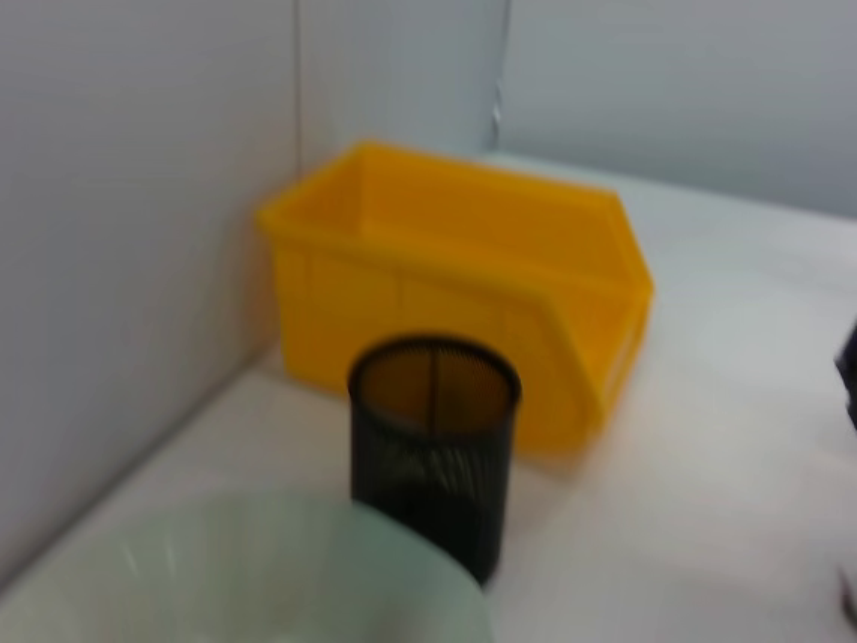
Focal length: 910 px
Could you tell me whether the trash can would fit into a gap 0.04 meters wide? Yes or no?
no
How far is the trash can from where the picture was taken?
0.411 meters
